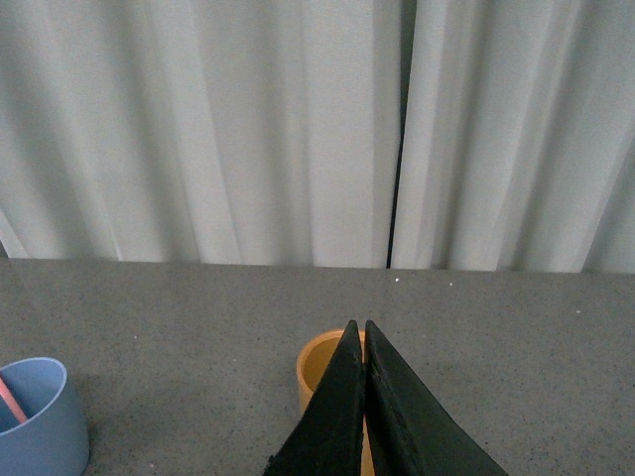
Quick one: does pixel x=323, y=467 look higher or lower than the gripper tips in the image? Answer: Lower.
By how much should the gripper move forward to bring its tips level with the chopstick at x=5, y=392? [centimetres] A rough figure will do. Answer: 15cm.
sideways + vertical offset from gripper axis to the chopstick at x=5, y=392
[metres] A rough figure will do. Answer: 0.27m left; 0.20m down.
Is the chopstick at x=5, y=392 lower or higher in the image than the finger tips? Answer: Lower.
